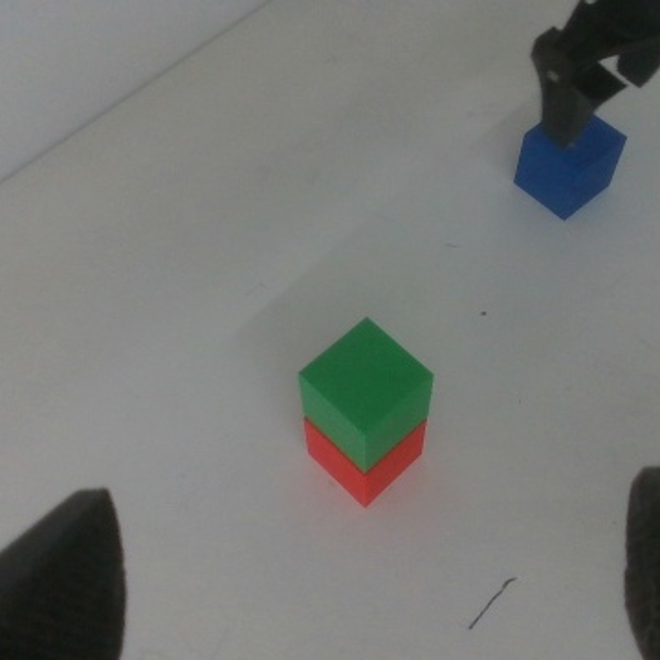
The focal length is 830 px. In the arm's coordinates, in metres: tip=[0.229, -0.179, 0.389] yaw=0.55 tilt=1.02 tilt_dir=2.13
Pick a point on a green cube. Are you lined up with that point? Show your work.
Green cube: pixel (363, 382)
Where the gripper would land if it went straight down: below the image
Offset right in the image ≈ -0.009 m
Offset up in the image ≈ 0.177 m
Image right, in the arm's axes = (cos(yaw), sin(yaw)) = (cos(0.55), sin(0.55)) = (0.853, 0.523)
Image up, in the arm's axes = (-sin(yaw), cos(yaw)) = (-0.523, 0.853)
Move = offset right * image right + offset up * image up = -0.009 * (0.853, 0.523) + 0.177 * (-0.523, 0.853) = (-0.100, 0.146) m
Target = tip + move = (0.229, -0.179) + (-0.100, 0.146) = (0.129, -0.033) m
Distance to move = sqrt((-0.100)^2 + 0.146^2) = 0.177 m
Lined up (within 0.02 m)? 0.177 >= 0.02, so no
